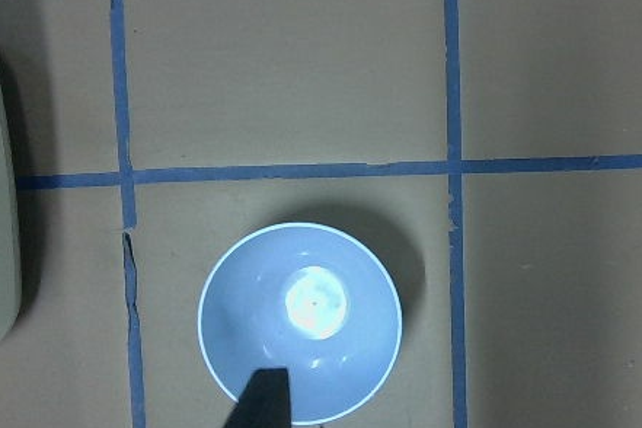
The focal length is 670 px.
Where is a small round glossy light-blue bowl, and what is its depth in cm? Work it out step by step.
Position in the image: (299, 297)
Endpoints: (205, 283), (394, 358)
Size in pixels = sqrt((394 - 205)^2 + (358 - 283)^2) = 203 px
Physical size: about 13.7 cm
Distance = focal length * physical size / size in pixels = 670 * 13.7 / 203 = 45.2 cm
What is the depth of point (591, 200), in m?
0.487
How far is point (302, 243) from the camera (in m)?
0.472
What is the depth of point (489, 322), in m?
0.497
